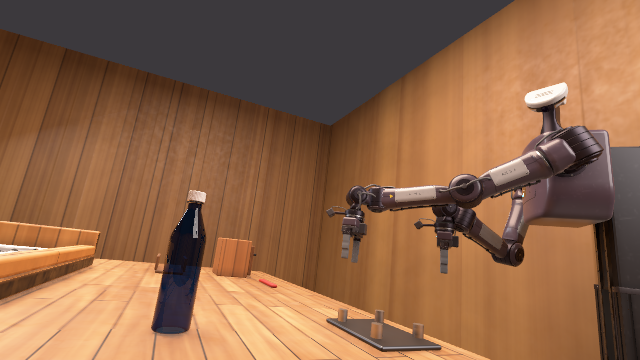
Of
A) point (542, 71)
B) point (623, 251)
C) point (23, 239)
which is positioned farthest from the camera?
point (542, 71)

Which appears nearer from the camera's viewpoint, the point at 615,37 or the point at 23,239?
the point at 23,239

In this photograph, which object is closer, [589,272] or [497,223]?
[589,272]

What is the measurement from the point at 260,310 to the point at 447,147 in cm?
195.0

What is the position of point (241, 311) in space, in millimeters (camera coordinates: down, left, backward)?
(286, 171, -689)

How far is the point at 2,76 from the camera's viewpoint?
286.0 cm

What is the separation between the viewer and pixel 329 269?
3.519 m

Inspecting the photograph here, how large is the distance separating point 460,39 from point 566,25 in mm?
771

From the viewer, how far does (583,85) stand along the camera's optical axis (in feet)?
5.074

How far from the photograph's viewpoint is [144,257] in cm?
310.9

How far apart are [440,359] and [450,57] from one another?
2423 mm

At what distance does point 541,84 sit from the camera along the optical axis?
1.738 metres

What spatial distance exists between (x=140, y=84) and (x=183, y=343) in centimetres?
358.6

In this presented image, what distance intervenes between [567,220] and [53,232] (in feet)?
5.723

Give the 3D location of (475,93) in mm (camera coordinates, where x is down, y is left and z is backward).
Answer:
(-585, -1052, -2140)

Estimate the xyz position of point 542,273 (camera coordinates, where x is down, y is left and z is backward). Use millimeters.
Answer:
(458, -1090, -1550)

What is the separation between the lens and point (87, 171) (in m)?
3.021

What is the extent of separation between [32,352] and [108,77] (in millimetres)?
3624

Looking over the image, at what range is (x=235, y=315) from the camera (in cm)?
64.4

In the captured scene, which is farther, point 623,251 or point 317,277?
point 317,277

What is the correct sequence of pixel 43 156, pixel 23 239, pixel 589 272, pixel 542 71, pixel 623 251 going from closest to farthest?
pixel 623 251, pixel 23 239, pixel 589 272, pixel 542 71, pixel 43 156

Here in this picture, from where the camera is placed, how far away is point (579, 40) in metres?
1.603

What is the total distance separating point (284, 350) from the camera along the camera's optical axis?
457mm
